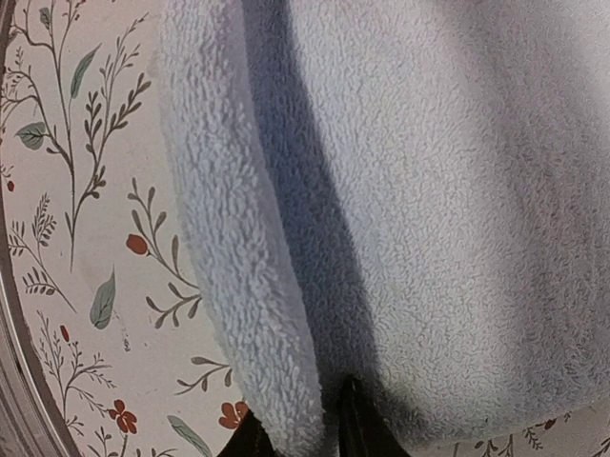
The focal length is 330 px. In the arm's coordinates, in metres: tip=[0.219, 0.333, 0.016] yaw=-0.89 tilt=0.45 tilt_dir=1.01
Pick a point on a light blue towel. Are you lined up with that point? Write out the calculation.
Light blue towel: at (391, 164)
Spot straight below the gripper: (311, 392)
Gap right in the picture ~ 0.024 m
Gap up in the picture ~ 0.069 m
Picture right, in the arm's axes = (cos(yaw), sin(yaw)) = (cos(-0.89), sin(-0.89)) = (0.629, -0.777)
Picture up, in the arm's axes = (-sin(yaw), cos(yaw)) = (0.777, 0.629)
Move = gap right * picture right + gap up * picture up = 0.024 * (0.629, -0.777) + 0.069 * (0.777, 0.629) = (0.069, 0.025) m
Goal = tip + move = (0.219, 0.333) + (0.069, 0.025) = (0.288, 0.358) m
Length of the move = sqrt(0.069**2 + 0.025**2) = 0.073 m
Lined up (within 0.02 m)? 0.073 >= 0.02, so no
